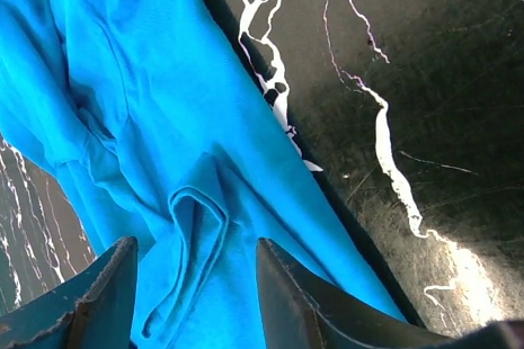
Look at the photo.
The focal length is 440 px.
Compute the lateral displacement of the cloth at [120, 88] from the center of the fingertips. left 4.6 centimeters
How far does the hand need to go straight ahead to be even with the cloth? about 13.6 centimeters
